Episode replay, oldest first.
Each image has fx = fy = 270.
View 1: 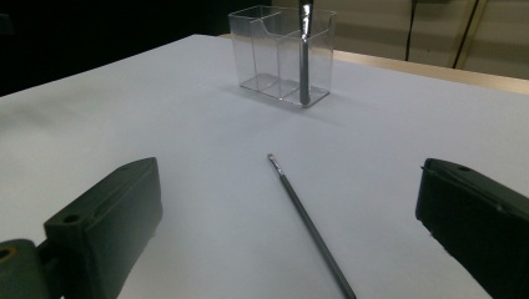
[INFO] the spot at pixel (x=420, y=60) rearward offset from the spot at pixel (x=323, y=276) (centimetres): 116
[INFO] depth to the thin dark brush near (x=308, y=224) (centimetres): 20
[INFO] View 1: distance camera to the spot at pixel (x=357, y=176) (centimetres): 24
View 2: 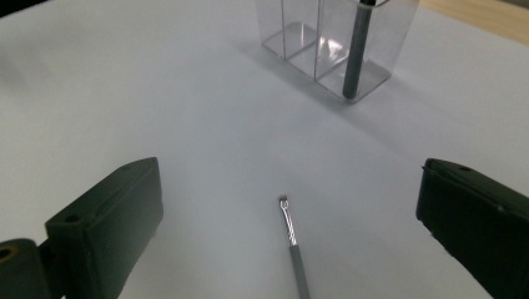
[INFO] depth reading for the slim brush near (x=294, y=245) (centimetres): 17
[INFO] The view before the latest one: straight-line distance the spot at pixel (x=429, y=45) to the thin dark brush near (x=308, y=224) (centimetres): 142
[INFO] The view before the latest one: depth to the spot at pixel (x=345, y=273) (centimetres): 17
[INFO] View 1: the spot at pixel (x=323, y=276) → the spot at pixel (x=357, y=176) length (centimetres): 10
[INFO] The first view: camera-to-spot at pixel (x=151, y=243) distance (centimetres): 20
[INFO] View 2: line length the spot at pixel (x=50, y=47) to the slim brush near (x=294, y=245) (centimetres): 37
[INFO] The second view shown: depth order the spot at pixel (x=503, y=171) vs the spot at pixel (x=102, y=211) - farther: spot at pixel (x=503, y=171)
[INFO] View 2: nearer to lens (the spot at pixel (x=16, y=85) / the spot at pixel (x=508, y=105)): spot at pixel (x=508, y=105)
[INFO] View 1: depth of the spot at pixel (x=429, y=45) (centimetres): 127
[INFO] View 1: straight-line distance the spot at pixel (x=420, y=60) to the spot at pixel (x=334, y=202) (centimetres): 141
